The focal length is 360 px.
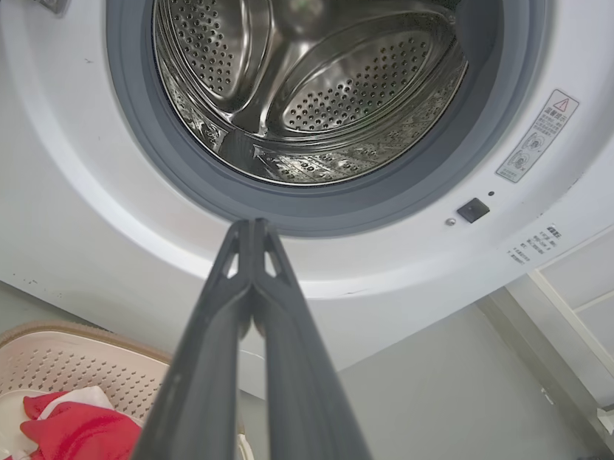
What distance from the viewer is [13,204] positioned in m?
0.356

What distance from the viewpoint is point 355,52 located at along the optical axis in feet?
2.096

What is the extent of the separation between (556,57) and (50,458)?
1.826 feet

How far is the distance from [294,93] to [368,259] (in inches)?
15.69

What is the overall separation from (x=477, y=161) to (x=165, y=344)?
464 mm

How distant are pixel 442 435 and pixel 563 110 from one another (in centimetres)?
87.9

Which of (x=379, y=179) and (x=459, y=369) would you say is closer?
(x=379, y=179)

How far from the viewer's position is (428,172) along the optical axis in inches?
14.03

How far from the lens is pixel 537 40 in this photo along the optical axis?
0.896 feet

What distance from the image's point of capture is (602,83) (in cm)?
29.4

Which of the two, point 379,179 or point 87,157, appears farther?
point 379,179

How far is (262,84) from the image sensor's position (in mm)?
667

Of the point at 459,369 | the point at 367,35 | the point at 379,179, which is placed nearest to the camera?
the point at 379,179

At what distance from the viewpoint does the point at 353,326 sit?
475 mm

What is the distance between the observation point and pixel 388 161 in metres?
0.408

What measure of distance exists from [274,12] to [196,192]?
1.311 ft

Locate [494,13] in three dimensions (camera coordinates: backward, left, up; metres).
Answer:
(-0.276, -0.139, 0.161)

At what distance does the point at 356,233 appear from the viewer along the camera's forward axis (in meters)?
0.405

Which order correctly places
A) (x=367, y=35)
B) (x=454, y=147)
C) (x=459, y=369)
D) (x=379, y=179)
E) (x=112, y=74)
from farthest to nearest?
(x=459, y=369), (x=367, y=35), (x=379, y=179), (x=454, y=147), (x=112, y=74)

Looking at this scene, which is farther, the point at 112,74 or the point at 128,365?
the point at 128,365

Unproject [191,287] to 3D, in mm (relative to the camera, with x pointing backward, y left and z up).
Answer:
(-432, 140, -70)

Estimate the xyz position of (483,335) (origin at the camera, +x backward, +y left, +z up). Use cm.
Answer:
(-140.8, -62.4, -37.6)

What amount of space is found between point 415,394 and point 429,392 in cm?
6.9
